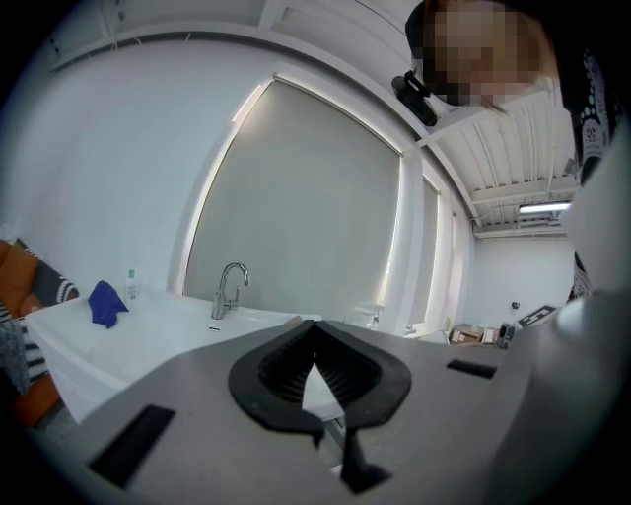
(1) Not the pixel distance, the real one: how far is the surface at 269,147 from the surface at 372,142?
A: 25ft B: 4ft C: 7ft D: 13ft
Solution: B: 4ft
(2) What's the straight distance from the surface at 399,318 over to the surface at 211,233?
A: 1ft B: 5ft C: 11ft D: 3ft
Solution: B: 5ft
(3) i need the depth for the surface at 409,252
A: 30ft B: 16ft C: 8ft D: 4ft
Solution: D: 4ft
(4) What's the camera's distance to the surface at 269,147?
A: 1ft B: 3ft
Solution: B: 3ft
